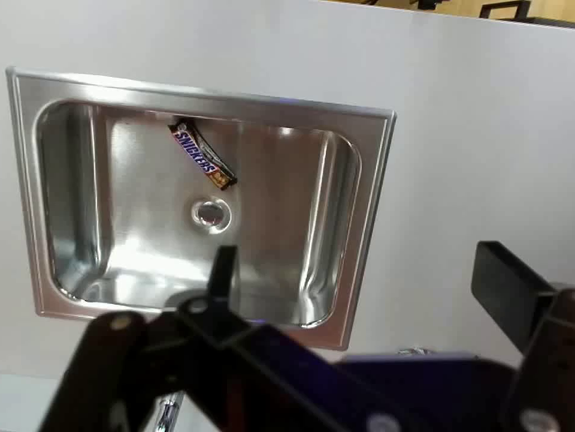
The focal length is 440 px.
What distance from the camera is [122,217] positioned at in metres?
0.717

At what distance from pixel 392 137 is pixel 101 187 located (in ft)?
1.469

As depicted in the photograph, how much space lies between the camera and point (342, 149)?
0.637 m

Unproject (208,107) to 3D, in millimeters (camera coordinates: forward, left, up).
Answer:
(533, 98, 134)

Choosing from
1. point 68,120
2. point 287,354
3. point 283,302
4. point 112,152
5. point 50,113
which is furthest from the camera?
point 283,302

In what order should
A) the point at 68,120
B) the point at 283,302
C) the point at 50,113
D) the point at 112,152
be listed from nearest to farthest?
the point at 50,113, the point at 68,120, the point at 112,152, the point at 283,302

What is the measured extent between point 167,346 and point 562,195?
0.612m

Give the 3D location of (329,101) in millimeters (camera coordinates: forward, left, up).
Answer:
(536, -51, 140)

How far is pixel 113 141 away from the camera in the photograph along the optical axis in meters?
0.665

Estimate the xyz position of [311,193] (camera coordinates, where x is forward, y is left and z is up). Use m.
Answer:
(0.690, -0.038, 0.035)

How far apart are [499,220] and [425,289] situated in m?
0.138

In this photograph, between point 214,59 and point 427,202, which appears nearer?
point 214,59

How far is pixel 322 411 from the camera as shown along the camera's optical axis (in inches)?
2.89

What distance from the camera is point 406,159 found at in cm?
56.2

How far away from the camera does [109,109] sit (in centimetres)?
64.1

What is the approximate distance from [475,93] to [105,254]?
23.67 inches

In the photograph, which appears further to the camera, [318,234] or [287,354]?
[318,234]

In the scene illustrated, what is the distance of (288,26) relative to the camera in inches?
19.78

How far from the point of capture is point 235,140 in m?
0.662

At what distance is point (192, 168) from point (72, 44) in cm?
23.9

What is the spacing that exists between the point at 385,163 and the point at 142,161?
1.222 ft

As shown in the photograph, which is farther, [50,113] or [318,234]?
[318,234]

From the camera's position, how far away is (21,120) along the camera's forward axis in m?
0.544
